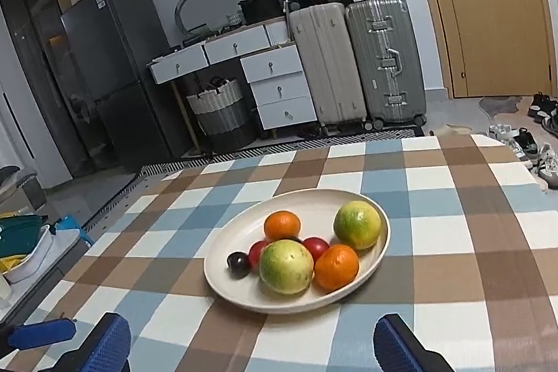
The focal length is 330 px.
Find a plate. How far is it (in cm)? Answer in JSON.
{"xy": [316, 207], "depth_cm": 40.5}
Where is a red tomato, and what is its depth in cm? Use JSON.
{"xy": [316, 247], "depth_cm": 31.5}
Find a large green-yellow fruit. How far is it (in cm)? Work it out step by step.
Position in the image: (358, 224)
Opposite edges: (341, 207), (375, 242)
Span in pixels = sqrt((375 - 341)^2 + (242 - 207)^2) = 49 px
Physical span: about 4.7 cm
Distance from the camera = focal length * physical span / span in pixels = 330 * 4.7 / 49 = 31.7 cm
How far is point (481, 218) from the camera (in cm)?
30.6
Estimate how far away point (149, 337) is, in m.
0.32
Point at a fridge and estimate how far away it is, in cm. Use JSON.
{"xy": [115, 31], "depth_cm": 180.7}
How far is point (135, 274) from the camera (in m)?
0.43
